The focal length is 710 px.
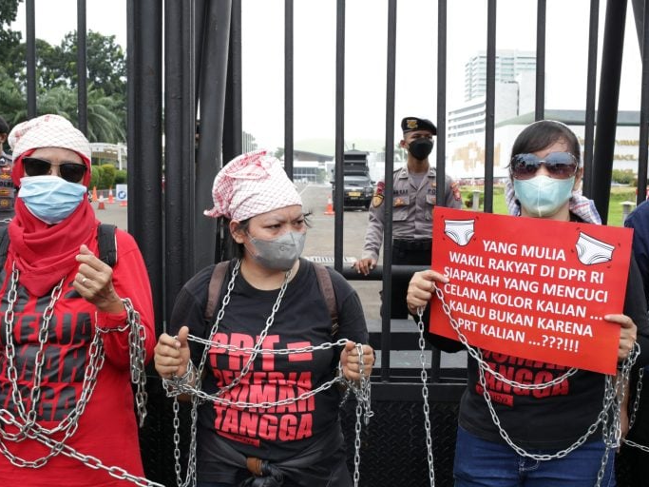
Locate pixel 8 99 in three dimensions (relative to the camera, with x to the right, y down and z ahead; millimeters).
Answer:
(-17854, -8123, 39704)

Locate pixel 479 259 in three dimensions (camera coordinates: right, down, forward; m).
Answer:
(0.52, 0.05, 2.40)

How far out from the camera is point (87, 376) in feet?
7.42

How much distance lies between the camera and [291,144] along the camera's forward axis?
307 cm

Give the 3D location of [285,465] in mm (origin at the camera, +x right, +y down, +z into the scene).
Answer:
(-120, 680, 2167)

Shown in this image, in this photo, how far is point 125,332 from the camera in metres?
2.26

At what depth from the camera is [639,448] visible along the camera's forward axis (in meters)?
2.79

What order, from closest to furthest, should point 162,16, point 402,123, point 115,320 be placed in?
point 115,320, point 162,16, point 402,123

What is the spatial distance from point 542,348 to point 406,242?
3.20 meters

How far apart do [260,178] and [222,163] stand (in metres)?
1.21

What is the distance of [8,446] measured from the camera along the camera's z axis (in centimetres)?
227

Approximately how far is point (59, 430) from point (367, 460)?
138 cm

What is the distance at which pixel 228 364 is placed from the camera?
2210 millimetres

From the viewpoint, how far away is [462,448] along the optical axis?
2.43 meters

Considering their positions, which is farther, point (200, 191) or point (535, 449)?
point (200, 191)

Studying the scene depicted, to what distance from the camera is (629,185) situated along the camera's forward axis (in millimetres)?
38787

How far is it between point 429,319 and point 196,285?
82 cm

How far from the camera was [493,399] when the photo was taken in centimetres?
236

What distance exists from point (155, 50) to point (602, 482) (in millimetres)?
2355

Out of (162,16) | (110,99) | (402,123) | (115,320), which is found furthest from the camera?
(110,99)

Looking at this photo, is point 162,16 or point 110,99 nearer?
point 162,16

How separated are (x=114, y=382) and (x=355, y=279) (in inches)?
74.3

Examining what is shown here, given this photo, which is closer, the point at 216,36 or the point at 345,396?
the point at 345,396
